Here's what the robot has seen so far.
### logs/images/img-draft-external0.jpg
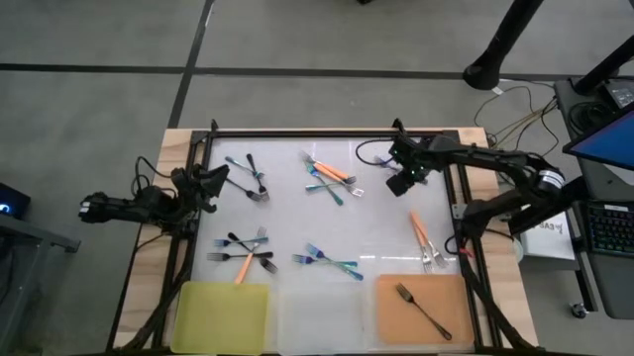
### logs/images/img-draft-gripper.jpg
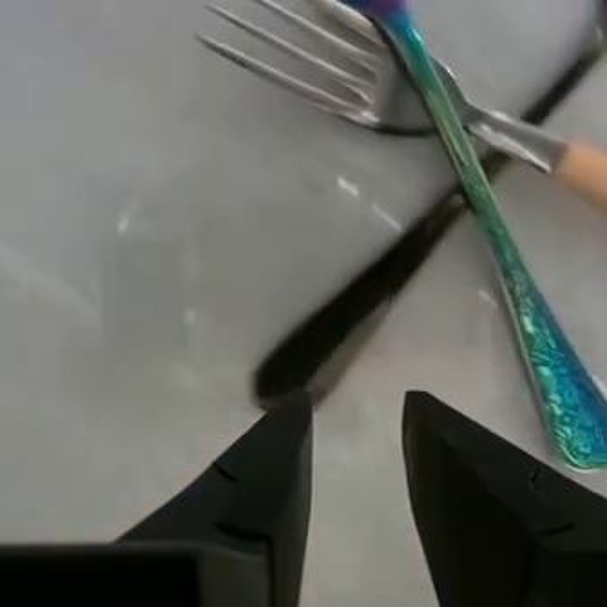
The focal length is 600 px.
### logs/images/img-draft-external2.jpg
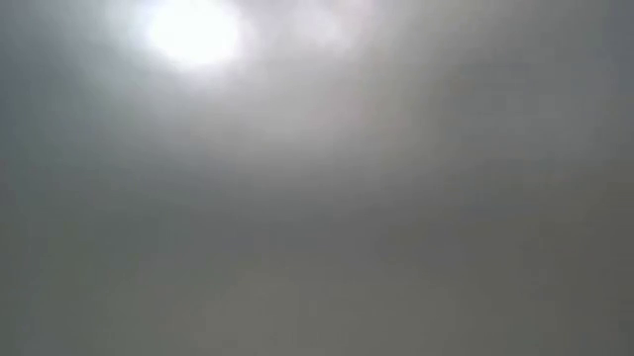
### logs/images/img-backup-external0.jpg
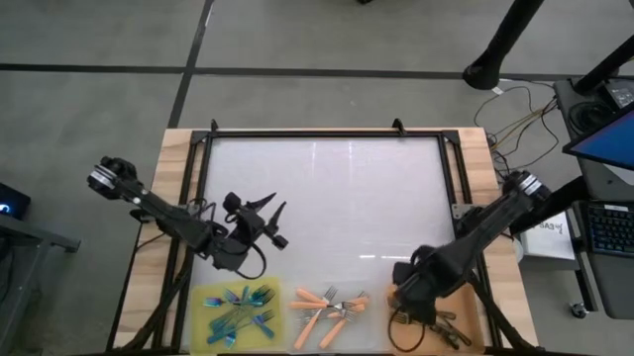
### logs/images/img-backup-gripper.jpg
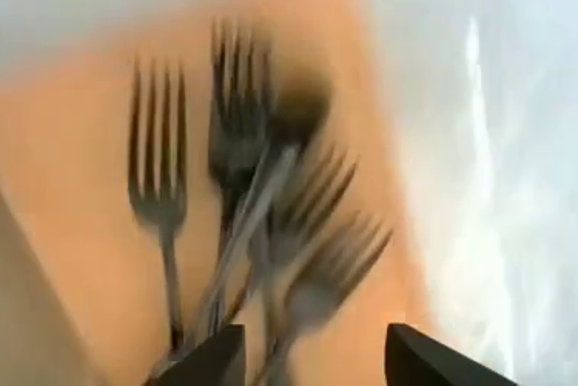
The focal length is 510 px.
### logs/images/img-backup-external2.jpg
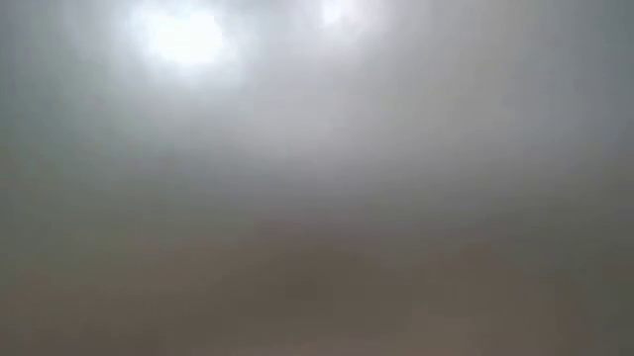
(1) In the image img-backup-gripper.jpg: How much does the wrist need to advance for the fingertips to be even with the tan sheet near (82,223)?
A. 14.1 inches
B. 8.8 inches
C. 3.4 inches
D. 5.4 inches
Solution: D
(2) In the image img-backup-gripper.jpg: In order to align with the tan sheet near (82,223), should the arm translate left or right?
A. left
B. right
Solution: A
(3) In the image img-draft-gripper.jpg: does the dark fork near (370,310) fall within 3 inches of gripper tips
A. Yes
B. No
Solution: A
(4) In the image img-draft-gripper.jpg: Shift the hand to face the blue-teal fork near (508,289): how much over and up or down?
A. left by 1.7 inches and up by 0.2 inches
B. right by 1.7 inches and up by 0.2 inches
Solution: B
